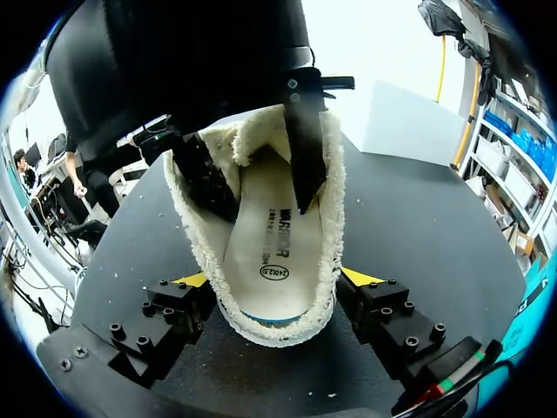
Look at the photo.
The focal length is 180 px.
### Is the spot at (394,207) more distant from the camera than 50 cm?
Nope

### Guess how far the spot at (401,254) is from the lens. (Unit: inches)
About 5.7 in.

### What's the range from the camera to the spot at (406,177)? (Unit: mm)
I'd say 251 mm.

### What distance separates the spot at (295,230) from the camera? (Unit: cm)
That's 12.3 cm.

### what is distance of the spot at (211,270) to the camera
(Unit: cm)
8.4 cm from the camera.

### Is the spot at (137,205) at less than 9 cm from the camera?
Nope

